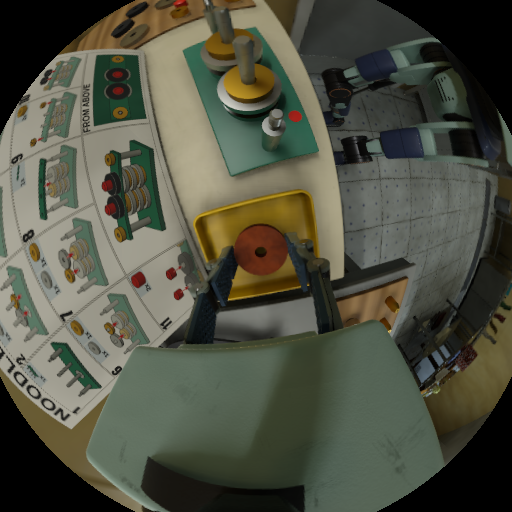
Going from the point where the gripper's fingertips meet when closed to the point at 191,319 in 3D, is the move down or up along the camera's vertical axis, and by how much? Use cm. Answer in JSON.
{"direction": "down", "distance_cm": 3.6}

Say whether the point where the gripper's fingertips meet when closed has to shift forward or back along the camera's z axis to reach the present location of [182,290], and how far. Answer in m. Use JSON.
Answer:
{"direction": "forward", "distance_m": 0.023}

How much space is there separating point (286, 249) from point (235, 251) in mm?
55

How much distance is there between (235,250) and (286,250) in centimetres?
5.5

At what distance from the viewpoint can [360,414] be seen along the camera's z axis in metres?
0.019

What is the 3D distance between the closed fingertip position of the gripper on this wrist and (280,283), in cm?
6.6

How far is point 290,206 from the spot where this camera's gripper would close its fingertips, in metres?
0.069

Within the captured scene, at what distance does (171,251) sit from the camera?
182 millimetres

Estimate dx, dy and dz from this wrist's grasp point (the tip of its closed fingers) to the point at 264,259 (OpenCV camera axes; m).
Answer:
(0.005, 0.003, 0.015)

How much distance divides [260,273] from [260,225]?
0.055 meters

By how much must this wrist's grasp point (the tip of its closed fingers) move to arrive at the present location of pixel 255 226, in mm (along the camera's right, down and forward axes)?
(-5, -31, 0)

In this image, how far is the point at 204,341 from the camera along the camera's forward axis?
0.087 meters

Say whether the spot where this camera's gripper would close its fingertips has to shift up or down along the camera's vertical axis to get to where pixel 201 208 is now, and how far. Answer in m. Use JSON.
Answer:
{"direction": "up", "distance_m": 0.059}

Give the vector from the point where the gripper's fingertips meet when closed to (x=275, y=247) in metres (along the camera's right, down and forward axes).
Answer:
(0.016, -0.010, 0.009)

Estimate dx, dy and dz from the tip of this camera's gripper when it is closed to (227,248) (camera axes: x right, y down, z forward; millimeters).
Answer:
(-35, -9, 9)

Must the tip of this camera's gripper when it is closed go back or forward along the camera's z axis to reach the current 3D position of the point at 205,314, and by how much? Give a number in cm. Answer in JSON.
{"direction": "back", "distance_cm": 6.9}

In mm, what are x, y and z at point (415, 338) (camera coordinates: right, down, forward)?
(2135, 1104, 1367)

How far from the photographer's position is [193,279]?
0.682 feet

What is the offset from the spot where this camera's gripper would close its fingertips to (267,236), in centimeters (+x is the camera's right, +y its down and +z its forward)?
(0.7, -2.1, 0.4)

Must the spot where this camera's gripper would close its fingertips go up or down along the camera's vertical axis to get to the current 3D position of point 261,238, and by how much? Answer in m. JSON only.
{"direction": "up", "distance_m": 0.019}
